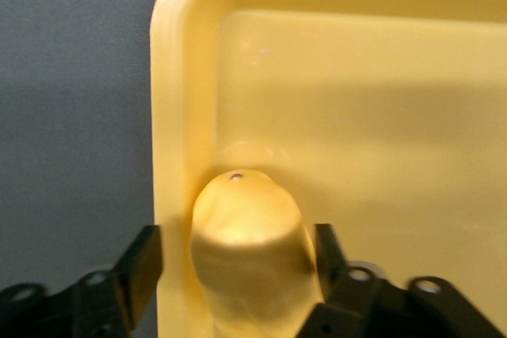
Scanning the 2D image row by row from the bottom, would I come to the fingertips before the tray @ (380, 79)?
Yes.
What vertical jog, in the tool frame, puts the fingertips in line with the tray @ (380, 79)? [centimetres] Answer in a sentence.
The tray is 8 cm up.
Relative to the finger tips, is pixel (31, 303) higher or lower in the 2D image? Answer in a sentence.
In the 2D image, pixel (31, 303) appears lower than the finger tips.
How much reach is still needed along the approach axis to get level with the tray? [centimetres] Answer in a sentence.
That'd be 2 cm.
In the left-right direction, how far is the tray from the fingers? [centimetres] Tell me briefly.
Maybe 7 cm right.
